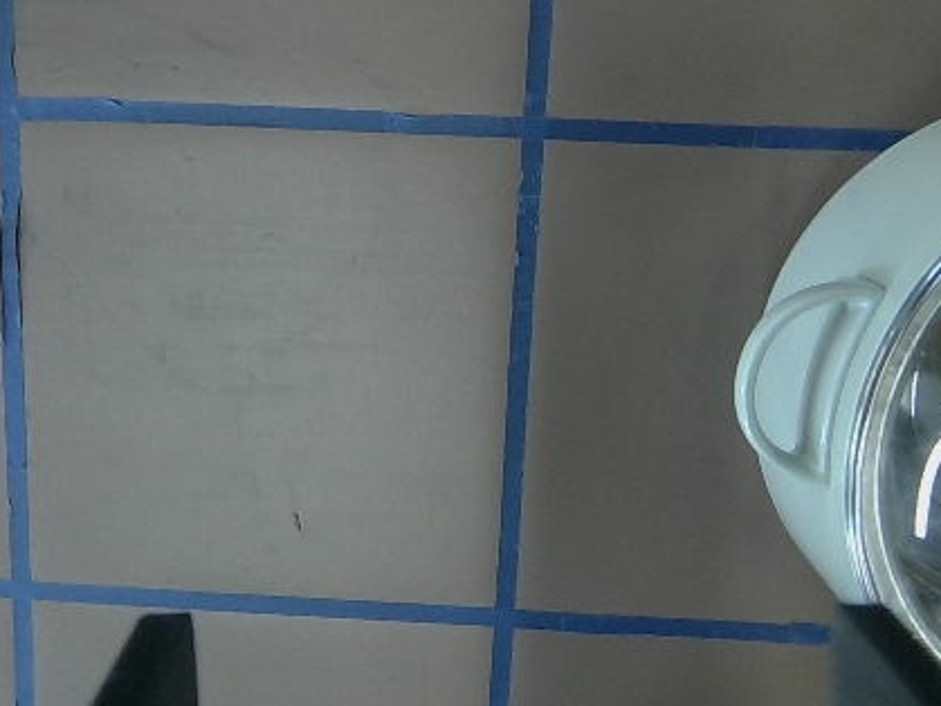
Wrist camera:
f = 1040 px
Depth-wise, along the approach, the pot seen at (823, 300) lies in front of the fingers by 19.3 cm.
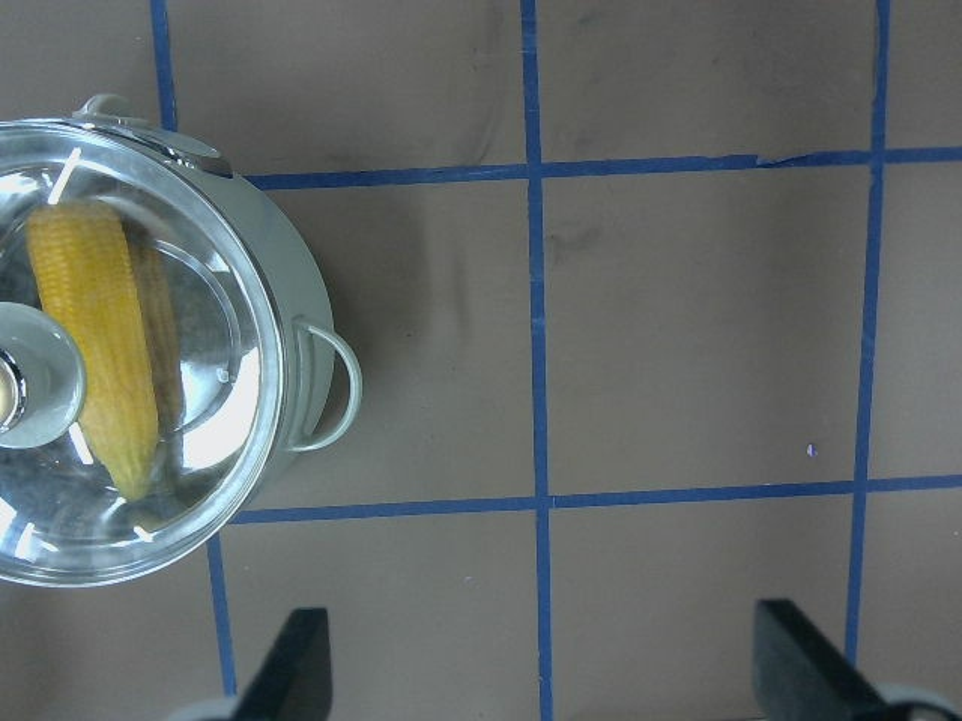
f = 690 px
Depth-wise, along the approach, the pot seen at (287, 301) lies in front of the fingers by 22.4 cm.
